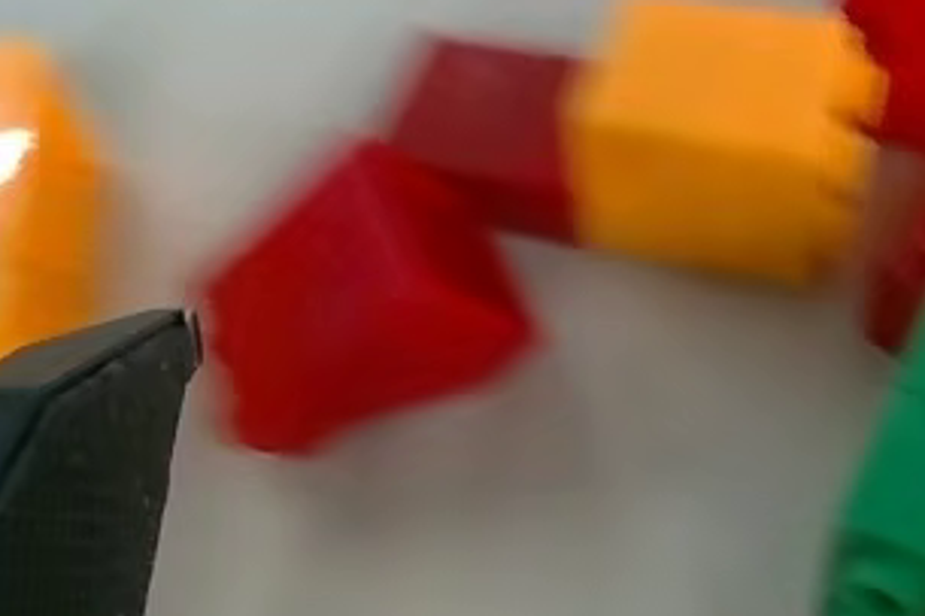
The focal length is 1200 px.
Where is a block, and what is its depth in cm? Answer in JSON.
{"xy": [368, 301], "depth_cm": 15.4}
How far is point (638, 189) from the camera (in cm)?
17.1
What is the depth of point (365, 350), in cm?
15.4
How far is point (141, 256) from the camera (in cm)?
18.7
